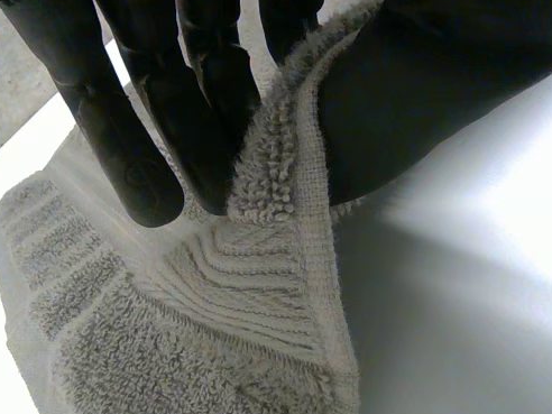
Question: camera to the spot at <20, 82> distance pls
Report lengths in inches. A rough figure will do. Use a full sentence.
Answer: The z-distance from the camera to the spot at <20, 82> is 24 inches.

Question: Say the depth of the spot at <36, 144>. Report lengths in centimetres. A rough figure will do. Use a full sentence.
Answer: The spot at <36, 144> has a depth from the camera of 53 centimetres.

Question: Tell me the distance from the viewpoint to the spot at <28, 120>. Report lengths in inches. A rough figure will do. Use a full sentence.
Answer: The depth of the spot at <28, 120> is 24 inches.

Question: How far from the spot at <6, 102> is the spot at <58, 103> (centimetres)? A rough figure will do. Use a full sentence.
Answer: The spot at <6, 102> lies at a distance from the spot at <58, 103> of about 8 centimetres.

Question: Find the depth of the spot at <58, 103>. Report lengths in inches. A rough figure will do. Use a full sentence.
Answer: The depth of the spot at <58, 103> is 23 inches.

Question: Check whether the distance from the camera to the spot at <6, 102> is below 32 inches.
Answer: yes

